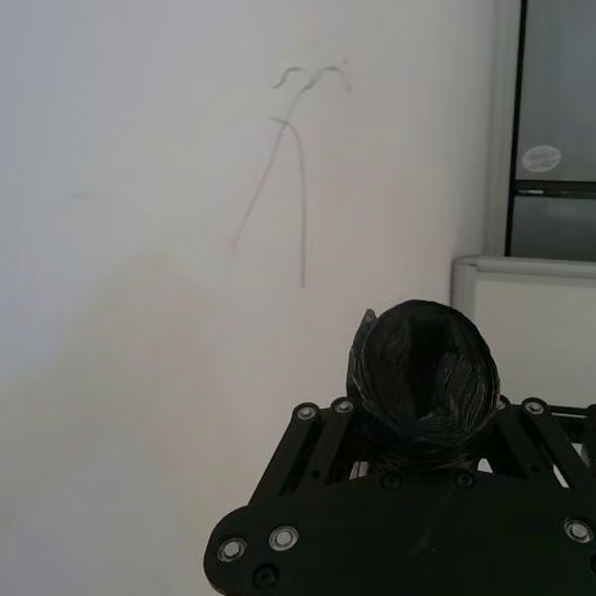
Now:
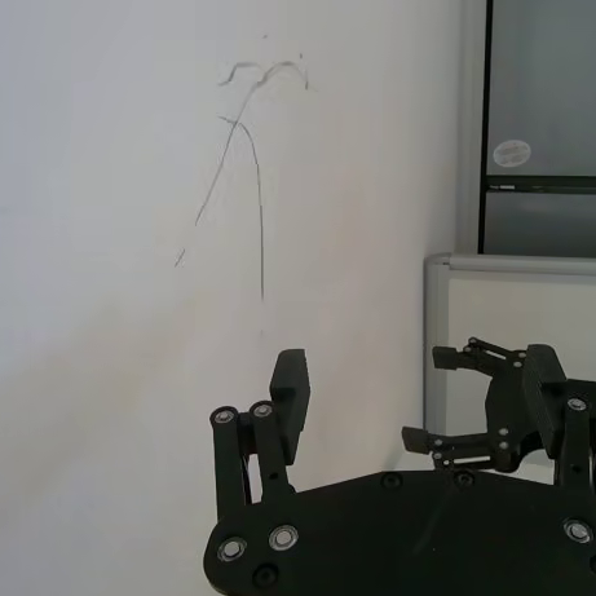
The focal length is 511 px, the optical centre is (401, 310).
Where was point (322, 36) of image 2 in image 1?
[364, 43]
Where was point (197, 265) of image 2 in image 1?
[247, 251]
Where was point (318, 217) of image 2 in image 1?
[354, 213]
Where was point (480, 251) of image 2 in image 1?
[507, 253]
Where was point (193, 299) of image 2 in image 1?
[243, 282]
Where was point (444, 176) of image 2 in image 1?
[473, 179]
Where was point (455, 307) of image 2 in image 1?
[480, 308]
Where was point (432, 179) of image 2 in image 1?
[461, 181]
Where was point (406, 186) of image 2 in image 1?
[436, 188]
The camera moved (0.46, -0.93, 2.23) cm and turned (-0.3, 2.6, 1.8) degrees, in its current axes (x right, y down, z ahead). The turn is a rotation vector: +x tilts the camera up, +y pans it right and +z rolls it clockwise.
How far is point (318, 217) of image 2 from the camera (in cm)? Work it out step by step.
Same point in image 1: (354, 213)
Lens distortion: small
Without the rotation = (354, 213) rotated by (0.3, -2.6, -1.8) degrees = (327, 212)
Shift in x = 327 − 318 = 9 px, too small to triangulate
Estimated depth ≈ 44.1 cm
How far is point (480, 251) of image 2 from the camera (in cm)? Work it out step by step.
Same point in image 1: (507, 253)
Lens distortion: small
Without the rotation = (507, 253) rotated by (0.3, -2.6, -1.8) degrees = (481, 248)
Shift in y = 248 − 251 = -3 px, too small to triangulate
Estimated depth ≈ 134.5 cm
